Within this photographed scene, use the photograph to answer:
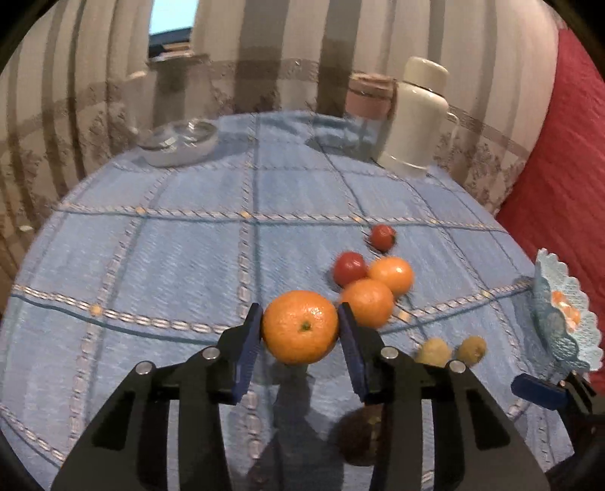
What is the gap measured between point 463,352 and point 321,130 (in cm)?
49.0

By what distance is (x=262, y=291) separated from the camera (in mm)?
178

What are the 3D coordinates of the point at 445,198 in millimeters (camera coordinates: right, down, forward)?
(265, -92, 358)

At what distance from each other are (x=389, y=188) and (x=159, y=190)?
33.4 cm

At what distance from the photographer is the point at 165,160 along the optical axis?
1.021 ft

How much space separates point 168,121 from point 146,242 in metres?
0.293

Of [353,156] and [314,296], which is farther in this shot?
[353,156]

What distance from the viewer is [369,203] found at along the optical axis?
0.967ft

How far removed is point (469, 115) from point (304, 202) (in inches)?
30.20

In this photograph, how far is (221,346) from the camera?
0.273 ft

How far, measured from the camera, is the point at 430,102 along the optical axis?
1.005ft

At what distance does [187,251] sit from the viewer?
194 millimetres

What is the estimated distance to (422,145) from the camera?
0.366 m

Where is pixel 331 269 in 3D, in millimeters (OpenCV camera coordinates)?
(28, 18, 206)

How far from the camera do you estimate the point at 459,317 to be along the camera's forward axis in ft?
0.577

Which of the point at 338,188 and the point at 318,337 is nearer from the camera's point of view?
the point at 318,337

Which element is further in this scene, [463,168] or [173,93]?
[463,168]

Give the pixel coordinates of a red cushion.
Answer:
(560,169)
